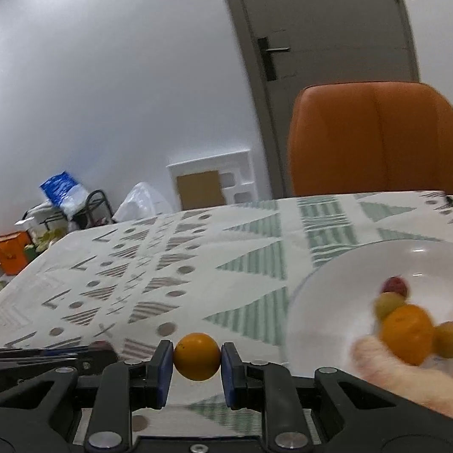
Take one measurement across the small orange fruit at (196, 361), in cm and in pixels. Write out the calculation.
True span ≈ 2.0 cm
Endpoints: (196, 332), (196, 380)
Span in pixels = 380 − 332 = 48 px
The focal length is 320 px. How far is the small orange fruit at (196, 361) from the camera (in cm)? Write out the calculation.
Distance = focal length × true span ÷ span in pixels = 320 × 2.0 ÷ 48 = 13.3 cm
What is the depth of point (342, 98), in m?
0.557
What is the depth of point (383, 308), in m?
0.197
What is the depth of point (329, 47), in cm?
113.0
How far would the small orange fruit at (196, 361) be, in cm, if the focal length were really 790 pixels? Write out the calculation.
Distance = focal length × true span ÷ span in pixels = 790 × 2.0 ÷ 48 = 32.9 cm
